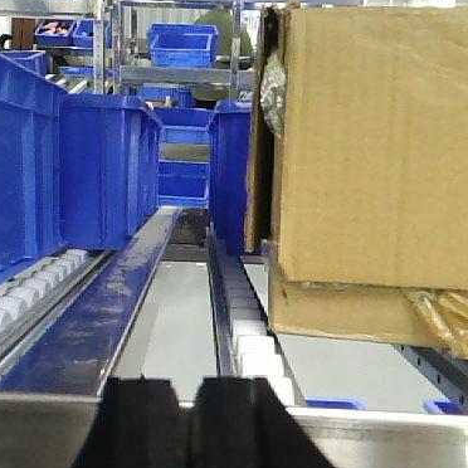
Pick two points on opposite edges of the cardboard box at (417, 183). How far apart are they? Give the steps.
Actual size ~ 18.5 cm
Edge pixels: (417, 9), (417, 344)
Size in pixels = 344 - 9 = 335 px
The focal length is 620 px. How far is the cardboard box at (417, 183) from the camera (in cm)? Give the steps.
Distance = focal length * actual size / size in pixels = 620 * 18.5 / 335 = 34.2 cm
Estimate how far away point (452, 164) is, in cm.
33.9
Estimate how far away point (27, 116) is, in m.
0.52
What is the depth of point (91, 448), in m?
0.09
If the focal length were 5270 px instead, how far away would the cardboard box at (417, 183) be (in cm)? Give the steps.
Distance = focal length * actual size / size in pixels = 5270 * 18.5 / 335 = 291.0 cm
